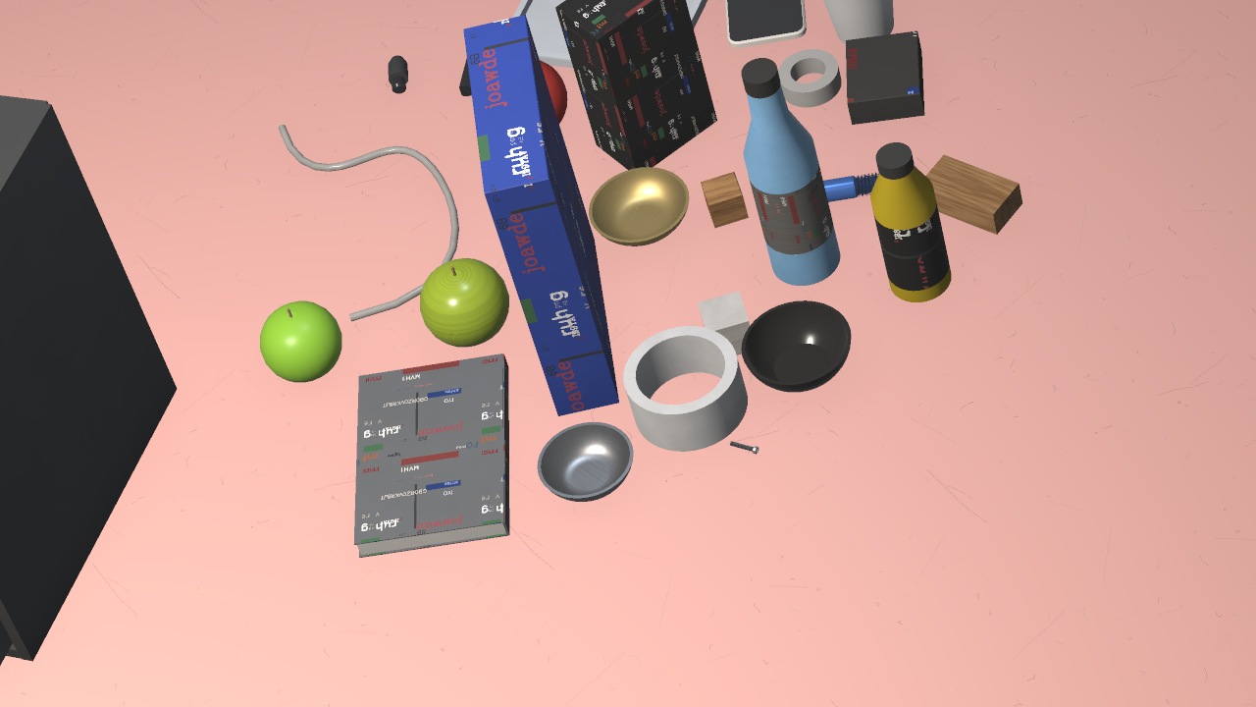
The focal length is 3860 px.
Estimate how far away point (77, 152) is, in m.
3.61
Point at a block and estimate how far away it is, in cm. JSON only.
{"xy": [974, 194], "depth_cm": 330.8}
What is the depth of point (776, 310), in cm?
325.8
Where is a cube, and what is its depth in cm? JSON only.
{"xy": [724, 199], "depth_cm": 335.7}
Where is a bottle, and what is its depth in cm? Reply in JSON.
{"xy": [787, 183], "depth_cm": 322.0}
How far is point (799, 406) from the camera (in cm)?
322.5
